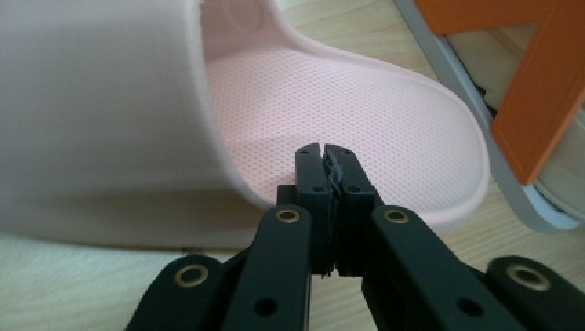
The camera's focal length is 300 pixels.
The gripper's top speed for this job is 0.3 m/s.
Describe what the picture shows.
A black two-jawed gripper is held over a pale pink slide sandal on a light wood-look surface, with part of an orange-strapped item at the upper right.
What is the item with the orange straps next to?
A pale pink slide sandal
I'd like the distance from the camera to the strap @ <104, 104>.
roughly 7.6 centimetres
Need to know the nearer one: the spot at pixel <152, 80> or the spot at pixel <145, 253>.
the spot at pixel <152, 80>
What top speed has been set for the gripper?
The top speed is set to 0.3 m/s.
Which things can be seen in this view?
A pale pink slide sandal, part of a grey-edged item with orange straps, a light wood-look surface and a black gripper.
